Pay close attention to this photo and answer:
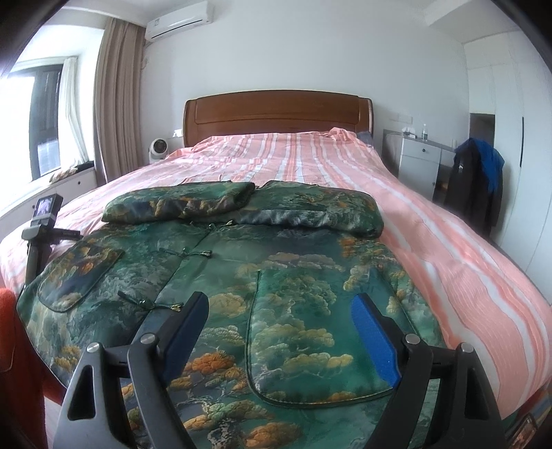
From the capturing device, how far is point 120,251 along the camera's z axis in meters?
0.262

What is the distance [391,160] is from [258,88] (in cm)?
150.3

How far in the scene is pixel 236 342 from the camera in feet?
0.523

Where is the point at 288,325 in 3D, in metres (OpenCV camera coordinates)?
(0.010, 0.075, 0.169)

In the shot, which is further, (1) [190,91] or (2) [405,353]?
(1) [190,91]

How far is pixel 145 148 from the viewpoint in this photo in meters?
2.135

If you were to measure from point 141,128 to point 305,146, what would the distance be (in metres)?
2.115

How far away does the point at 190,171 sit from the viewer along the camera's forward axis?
37.18 inches

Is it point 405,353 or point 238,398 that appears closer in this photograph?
point 405,353

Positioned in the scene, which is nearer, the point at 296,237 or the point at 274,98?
the point at 296,237

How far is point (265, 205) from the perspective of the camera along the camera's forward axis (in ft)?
1.242

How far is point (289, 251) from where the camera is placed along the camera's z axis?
10.65 inches

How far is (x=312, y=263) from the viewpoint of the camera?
244 millimetres

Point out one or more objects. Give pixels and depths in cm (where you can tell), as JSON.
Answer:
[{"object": "stand", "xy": [38, 254]}, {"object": "hem-side pocket", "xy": [310, 338], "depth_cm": 15.7}, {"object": "bed", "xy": [449, 249], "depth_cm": 30.9}, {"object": "jacket", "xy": [276, 276], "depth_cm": 22.2}]

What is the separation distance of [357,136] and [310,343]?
1.930 m

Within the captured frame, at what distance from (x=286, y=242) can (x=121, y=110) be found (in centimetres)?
269.3

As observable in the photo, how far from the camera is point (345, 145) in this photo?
64.27 inches

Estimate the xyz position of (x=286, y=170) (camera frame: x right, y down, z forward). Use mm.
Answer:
(47, -315, 962)
